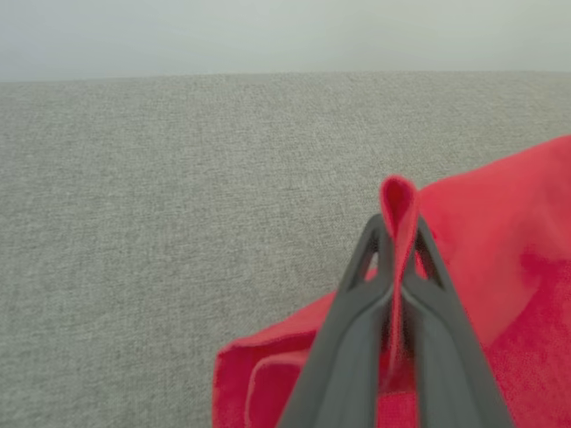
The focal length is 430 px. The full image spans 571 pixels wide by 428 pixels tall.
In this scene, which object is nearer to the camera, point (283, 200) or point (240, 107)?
point (283, 200)

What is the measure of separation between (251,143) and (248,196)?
0.037 meters

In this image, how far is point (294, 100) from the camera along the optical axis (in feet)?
0.808

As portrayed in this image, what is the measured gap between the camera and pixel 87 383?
0.135 m

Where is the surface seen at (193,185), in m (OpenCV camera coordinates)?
(-0.037, -0.012, 0.190)

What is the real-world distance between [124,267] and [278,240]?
0.053 m

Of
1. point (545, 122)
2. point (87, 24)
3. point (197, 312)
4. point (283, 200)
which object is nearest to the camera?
point (197, 312)

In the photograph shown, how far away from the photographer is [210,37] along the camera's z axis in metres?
0.385

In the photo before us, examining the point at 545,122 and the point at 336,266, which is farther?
the point at 545,122

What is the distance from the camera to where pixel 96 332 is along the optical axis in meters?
0.146

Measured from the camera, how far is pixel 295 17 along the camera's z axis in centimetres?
38.4

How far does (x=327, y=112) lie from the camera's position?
23.6 centimetres

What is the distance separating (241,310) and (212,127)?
0.347 ft

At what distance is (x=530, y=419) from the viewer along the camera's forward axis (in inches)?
4.54

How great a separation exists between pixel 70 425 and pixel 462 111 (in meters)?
0.229

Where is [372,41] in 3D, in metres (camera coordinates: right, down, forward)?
(0.084, -0.170, 0.410)

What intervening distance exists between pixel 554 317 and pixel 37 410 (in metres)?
0.161

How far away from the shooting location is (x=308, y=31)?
39.5cm

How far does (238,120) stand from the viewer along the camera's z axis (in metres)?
0.227

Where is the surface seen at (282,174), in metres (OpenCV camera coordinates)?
(-0.001, -0.018, 0.195)

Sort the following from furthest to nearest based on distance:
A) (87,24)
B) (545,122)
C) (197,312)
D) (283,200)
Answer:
(87,24)
(545,122)
(283,200)
(197,312)

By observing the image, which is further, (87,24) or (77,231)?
(87,24)

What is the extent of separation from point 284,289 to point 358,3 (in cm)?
32.2
